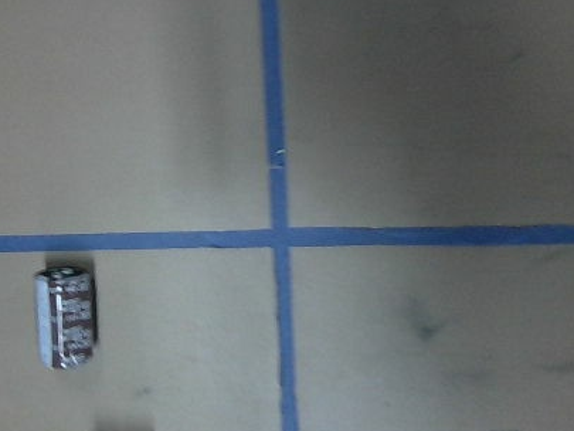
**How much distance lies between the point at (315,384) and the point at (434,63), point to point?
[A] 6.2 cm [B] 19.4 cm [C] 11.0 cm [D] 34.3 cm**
[B]

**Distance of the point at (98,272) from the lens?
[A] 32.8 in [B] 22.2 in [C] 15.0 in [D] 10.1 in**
[C]

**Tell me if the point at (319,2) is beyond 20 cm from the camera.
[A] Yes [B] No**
[A]

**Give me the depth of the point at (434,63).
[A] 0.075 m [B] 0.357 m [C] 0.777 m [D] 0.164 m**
[B]

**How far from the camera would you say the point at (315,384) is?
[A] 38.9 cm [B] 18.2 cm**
[A]

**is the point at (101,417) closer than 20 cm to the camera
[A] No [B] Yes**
[A]

